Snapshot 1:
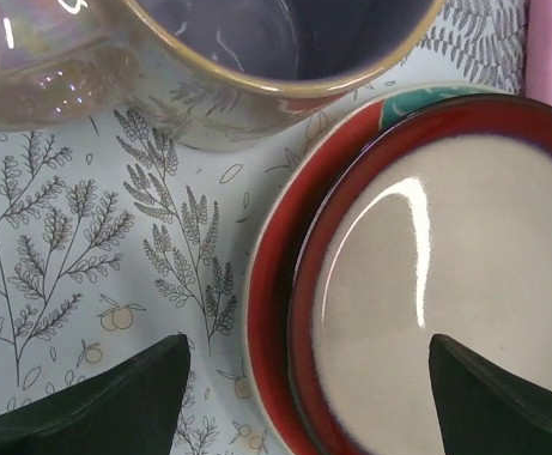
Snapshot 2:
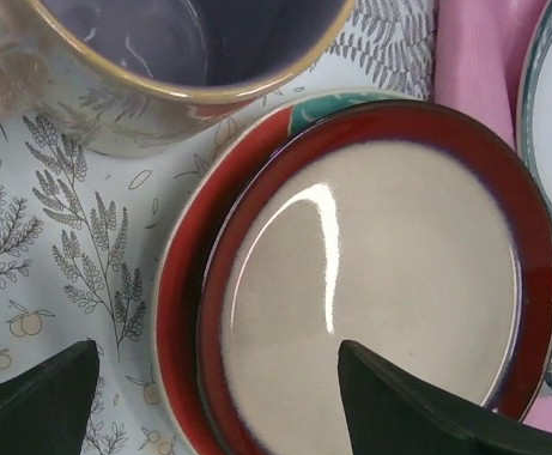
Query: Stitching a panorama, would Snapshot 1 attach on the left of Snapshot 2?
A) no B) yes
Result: B) yes
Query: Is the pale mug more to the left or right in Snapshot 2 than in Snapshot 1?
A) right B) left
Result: B) left
